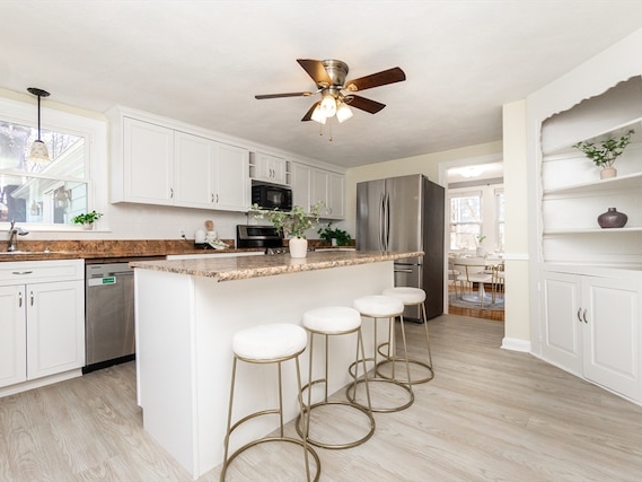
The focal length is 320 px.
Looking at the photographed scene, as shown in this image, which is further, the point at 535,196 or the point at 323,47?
the point at 535,196

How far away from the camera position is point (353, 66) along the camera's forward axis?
2391mm

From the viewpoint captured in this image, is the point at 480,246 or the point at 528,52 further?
the point at 480,246

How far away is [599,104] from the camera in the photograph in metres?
2.87

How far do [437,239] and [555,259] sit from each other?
1.66 m

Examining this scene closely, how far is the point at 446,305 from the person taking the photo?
4.83 m

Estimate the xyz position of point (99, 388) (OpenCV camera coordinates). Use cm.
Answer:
(-167, 112, 236)

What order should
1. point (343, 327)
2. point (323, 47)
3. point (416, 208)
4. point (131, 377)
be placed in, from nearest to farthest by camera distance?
1. point (343, 327)
2. point (323, 47)
3. point (131, 377)
4. point (416, 208)

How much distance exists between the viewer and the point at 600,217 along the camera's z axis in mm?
2650

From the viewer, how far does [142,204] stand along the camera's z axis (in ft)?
11.4

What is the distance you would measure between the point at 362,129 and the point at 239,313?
2861mm

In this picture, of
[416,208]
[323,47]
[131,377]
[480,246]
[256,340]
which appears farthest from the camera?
[480,246]

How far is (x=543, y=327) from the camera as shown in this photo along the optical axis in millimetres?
2947

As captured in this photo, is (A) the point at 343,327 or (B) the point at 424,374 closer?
(A) the point at 343,327

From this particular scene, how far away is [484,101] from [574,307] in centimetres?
199

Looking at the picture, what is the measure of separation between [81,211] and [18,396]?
5.56 ft

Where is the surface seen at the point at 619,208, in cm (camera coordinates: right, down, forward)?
(254, -28, 280)

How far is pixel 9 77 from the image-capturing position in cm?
245

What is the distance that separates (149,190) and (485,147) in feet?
14.0

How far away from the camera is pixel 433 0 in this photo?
69.4 inches

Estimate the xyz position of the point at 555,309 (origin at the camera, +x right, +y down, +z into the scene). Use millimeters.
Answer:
(2015, 592, 2814)

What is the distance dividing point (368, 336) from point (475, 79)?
2.31 meters

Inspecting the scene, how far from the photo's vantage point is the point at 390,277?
301 cm
